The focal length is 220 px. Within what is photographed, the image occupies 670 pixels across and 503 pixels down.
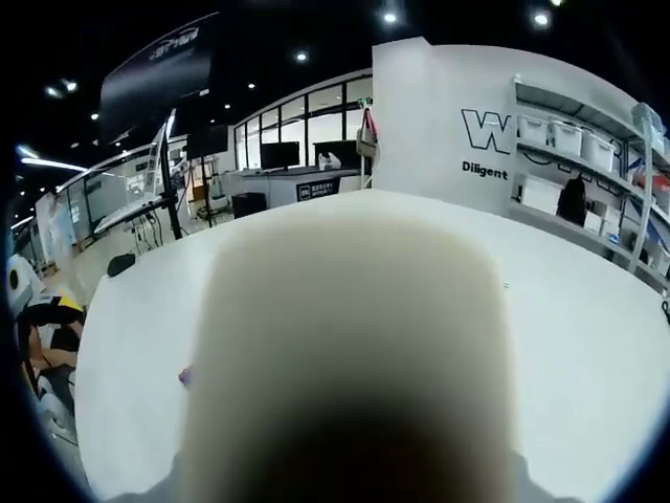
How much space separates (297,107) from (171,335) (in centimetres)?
471.6

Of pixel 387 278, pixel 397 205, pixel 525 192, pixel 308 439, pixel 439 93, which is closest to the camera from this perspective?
pixel 308 439

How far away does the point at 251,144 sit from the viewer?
498.0 centimetres

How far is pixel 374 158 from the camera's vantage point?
2354 mm

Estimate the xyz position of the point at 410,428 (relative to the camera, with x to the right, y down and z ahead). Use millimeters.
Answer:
(32, 82, 84)

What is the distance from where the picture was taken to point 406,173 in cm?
230.8

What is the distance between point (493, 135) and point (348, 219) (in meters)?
2.189

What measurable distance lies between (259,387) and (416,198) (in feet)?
2.991

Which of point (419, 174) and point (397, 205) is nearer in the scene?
point (397, 205)

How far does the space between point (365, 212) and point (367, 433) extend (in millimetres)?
618

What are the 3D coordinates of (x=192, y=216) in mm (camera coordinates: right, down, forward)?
(-3231, -996, 3722)

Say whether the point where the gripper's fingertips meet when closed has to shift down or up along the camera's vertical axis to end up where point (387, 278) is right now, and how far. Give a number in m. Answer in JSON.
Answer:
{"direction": "up", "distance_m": 0.034}

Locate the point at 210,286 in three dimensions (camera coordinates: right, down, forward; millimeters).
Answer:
(-209, 35, 293)

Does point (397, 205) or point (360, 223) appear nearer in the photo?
point (360, 223)

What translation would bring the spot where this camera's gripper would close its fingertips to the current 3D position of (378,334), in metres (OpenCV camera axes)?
(0.010, -0.008, 0.014)

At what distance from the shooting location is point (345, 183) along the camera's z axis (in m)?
2.319

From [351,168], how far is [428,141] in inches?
38.06

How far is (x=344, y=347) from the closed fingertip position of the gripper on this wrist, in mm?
13

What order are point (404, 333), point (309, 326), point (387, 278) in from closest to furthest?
point (404, 333)
point (309, 326)
point (387, 278)

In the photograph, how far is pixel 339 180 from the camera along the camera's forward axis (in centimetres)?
230.2

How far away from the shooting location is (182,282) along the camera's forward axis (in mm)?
301

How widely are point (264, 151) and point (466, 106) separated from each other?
2.367 metres

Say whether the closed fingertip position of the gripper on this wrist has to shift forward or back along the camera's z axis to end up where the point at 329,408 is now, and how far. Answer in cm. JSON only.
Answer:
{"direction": "back", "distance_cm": 3.3}

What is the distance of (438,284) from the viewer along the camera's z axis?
299 millimetres

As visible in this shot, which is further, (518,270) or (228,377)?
(518,270)

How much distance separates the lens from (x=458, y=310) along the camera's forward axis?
0.246 meters

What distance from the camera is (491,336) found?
201 mm
